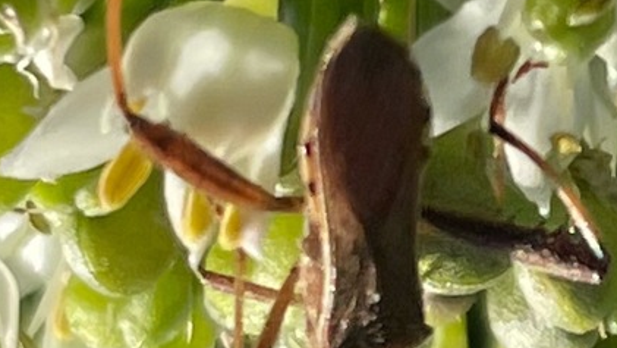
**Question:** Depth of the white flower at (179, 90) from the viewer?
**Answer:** 8.3 centimetres

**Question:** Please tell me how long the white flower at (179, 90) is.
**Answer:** 1.0 centimetres

